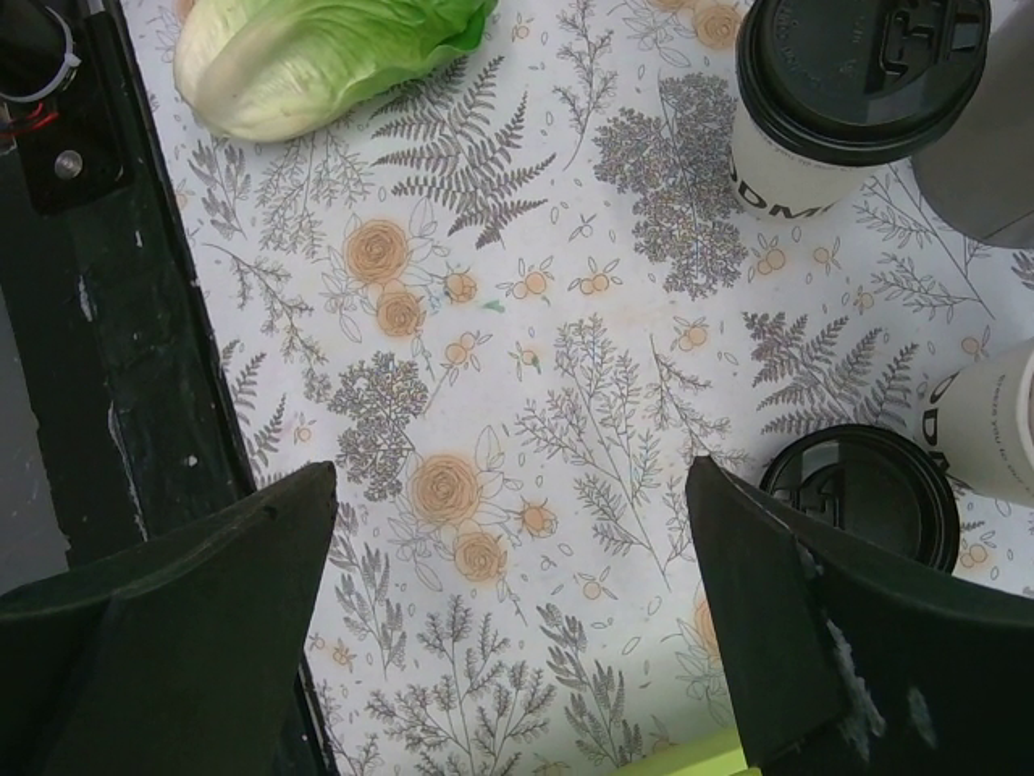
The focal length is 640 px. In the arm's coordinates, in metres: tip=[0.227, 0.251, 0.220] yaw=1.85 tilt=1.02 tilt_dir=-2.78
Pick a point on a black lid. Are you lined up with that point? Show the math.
Black lid: pixel (849, 81)
Spot straight below the gripper: (565, 481)
Gap right in the image ≈ 0.115 m
Gap up in the image ≈ 0.146 m
Image right, in the arm's axes = (cos(yaw), sin(yaw)) = (cos(1.85), sin(1.85)) = (-0.276, 0.961)
Image up, in the arm's axes = (-sin(yaw), cos(yaw)) = (-0.961, -0.276)
Move = gap right * image right + gap up * image up = 0.115 * (-0.276, 0.961) + 0.146 * (-0.961, -0.276) = (-0.172, 0.070) m
New position = tip + move = (0.227, 0.251) + (-0.172, 0.070) = (0.055, 0.321) m
Distance to move = sqrt((-0.172)^2 + 0.070^2) = 0.186 m
Lined up (within 0.02 m)? 0.186 >= 0.02, so no
